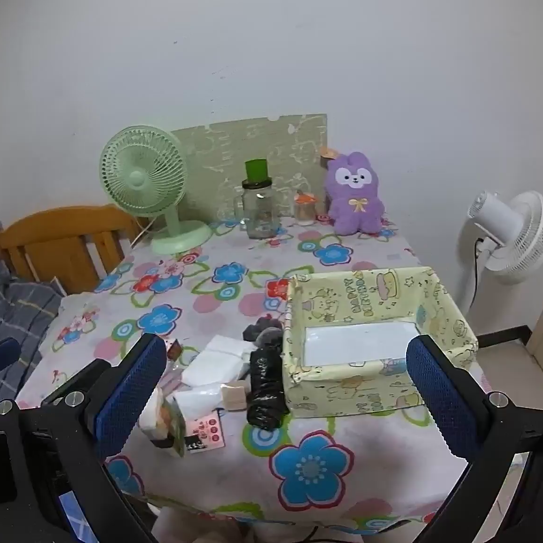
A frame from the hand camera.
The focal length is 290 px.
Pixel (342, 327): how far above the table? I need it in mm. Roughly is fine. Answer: 15 millimetres.
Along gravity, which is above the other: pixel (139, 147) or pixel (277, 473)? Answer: Pixel (139, 147).
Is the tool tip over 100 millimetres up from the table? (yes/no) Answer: Yes.
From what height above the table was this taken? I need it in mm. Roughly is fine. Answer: 304 millimetres.
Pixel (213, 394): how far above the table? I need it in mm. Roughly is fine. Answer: 35 millimetres.
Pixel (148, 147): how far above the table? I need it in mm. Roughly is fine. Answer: 268 millimetres.
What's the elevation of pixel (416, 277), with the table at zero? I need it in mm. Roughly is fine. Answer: 85 millimetres.
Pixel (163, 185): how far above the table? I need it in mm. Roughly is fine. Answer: 178 millimetres.
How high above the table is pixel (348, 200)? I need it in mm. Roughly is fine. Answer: 79 millimetres.
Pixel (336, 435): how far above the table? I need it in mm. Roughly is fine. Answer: 0 millimetres.
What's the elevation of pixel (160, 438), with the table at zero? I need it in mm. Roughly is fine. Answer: 51 millimetres.
